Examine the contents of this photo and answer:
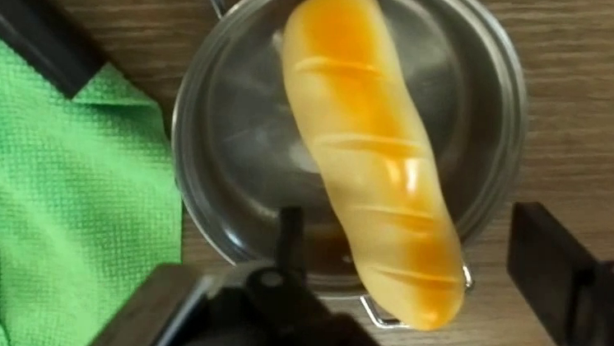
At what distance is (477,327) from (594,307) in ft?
0.407

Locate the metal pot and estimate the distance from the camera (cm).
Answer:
(239, 126), 19.1 cm

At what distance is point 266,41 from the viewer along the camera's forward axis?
0.180m

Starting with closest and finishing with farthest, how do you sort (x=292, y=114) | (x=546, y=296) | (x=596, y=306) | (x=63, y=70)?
(x=596, y=306) < (x=546, y=296) < (x=63, y=70) < (x=292, y=114)

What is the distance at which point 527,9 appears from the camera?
18.8 cm

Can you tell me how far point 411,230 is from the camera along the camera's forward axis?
0.160 metres

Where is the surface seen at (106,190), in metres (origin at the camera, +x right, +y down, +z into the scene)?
(-0.064, 0.006, 0.194)

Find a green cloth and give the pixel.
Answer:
(67,207)

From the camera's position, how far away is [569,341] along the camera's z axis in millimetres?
135

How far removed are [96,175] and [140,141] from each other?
22mm

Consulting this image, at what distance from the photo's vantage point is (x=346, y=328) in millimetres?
98

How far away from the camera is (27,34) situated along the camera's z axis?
16.7 centimetres

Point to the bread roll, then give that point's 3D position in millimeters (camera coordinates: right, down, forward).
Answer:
(368, 142), at (16, -8, 159)

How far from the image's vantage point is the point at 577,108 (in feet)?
0.659

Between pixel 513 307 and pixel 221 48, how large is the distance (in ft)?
0.483

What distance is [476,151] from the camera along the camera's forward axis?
187 mm

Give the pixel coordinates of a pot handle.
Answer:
(375, 317)

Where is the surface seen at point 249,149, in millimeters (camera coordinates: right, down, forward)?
(-18, -8, 194)

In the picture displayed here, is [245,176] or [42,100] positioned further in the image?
[245,176]

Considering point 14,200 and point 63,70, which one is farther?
point 14,200

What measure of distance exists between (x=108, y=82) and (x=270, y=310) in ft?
0.321
